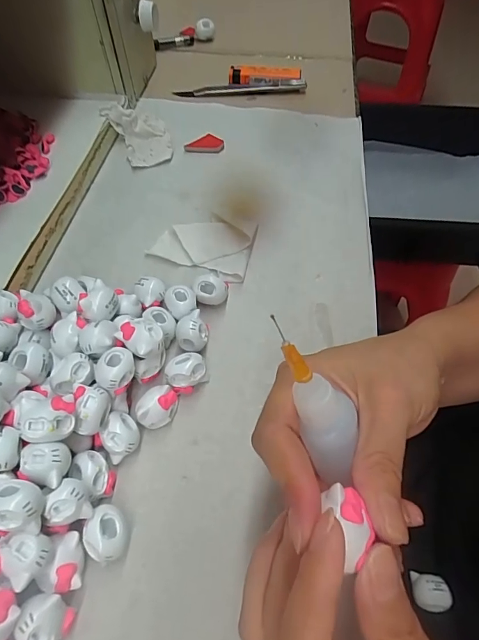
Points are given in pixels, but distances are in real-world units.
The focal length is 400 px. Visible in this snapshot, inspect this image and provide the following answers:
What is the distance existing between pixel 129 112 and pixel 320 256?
23.4cm

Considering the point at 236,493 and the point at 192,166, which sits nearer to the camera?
the point at 236,493

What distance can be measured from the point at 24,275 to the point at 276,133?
10.88 inches

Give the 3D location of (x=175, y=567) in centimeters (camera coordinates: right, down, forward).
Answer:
(-3.3, 12.6, 20.4)

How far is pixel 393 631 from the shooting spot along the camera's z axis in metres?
0.12

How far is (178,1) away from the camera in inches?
31.49

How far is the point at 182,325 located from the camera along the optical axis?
25.9 centimetres

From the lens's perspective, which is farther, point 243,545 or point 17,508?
point 243,545

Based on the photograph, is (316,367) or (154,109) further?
(154,109)

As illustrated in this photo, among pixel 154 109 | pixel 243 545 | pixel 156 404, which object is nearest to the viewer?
pixel 243 545

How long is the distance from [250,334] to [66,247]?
0.17 meters

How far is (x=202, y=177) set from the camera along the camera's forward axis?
36.9 centimetres

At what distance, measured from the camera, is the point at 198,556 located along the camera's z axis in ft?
0.68

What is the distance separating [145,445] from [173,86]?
0.52m

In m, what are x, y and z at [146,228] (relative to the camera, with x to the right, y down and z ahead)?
(-0.078, -0.077, 0.337)

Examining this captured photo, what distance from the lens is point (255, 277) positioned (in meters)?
0.31

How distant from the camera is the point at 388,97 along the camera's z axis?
156.0 cm

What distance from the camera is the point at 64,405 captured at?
0.668ft

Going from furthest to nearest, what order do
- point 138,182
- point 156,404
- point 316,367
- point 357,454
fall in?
point 138,182, point 156,404, point 316,367, point 357,454

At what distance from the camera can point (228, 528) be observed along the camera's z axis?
21.5 centimetres

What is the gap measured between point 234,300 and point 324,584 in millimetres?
201

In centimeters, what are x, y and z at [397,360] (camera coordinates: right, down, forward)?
(7.0, 1.8, 17.8)

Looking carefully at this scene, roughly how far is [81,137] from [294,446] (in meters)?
0.36
